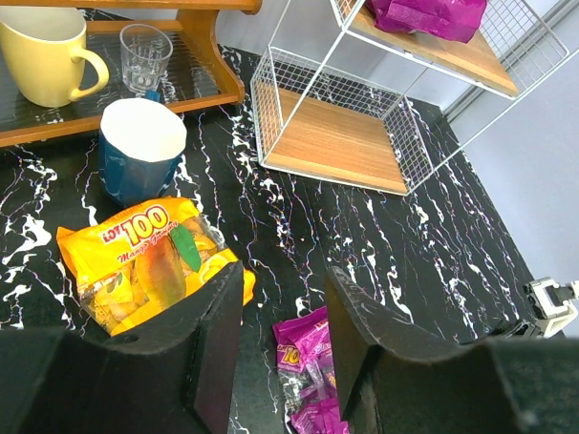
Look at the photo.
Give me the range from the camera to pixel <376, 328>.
8.2 centimetres.
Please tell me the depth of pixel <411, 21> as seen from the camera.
41.0 centimetres.
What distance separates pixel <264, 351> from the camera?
About 42.6 centimetres from the camera.
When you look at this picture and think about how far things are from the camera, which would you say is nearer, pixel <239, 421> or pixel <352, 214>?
Should be pixel <239, 421>.
